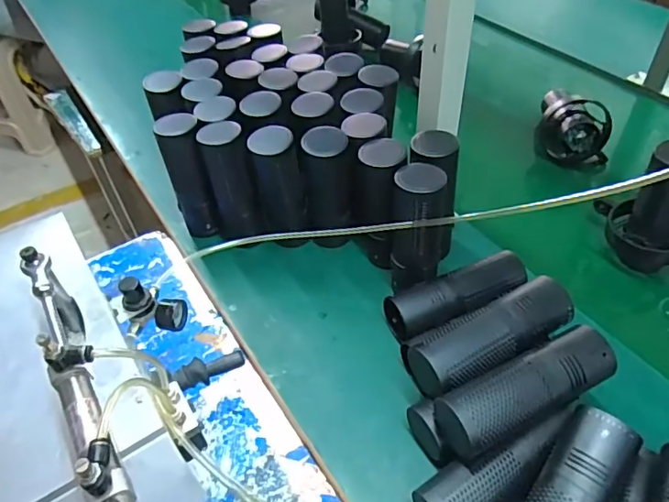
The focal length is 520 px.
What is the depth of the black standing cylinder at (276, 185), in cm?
66.1
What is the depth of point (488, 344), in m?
0.47
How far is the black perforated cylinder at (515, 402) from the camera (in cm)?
45.9
